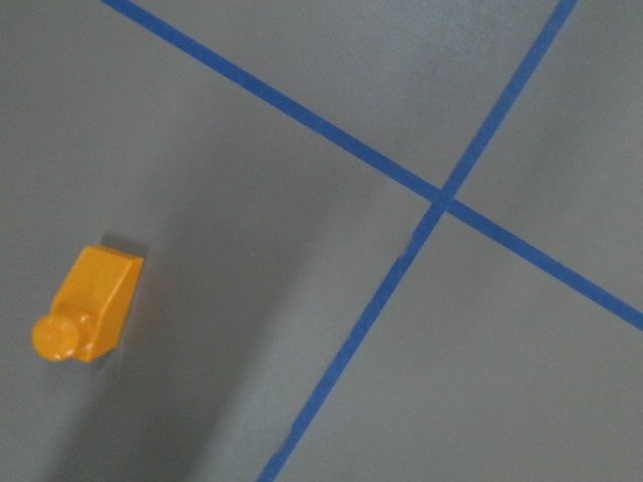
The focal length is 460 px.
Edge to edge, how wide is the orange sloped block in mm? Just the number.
45

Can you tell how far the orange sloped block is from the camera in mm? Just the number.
267

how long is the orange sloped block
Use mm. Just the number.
71

